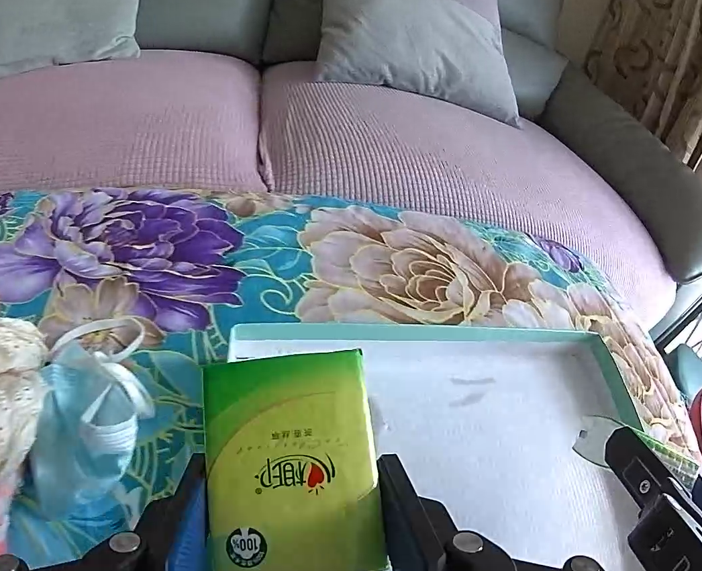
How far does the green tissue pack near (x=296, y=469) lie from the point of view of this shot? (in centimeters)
9.4 cm
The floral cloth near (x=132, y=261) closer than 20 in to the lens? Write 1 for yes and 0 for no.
1
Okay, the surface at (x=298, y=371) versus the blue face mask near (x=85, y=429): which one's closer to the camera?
The surface at (x=298, y=371)
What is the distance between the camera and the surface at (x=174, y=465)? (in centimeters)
17.4 cm
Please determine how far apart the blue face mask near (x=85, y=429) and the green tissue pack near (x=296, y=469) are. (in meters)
0.106 m
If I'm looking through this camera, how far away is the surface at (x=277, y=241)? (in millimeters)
305 mm
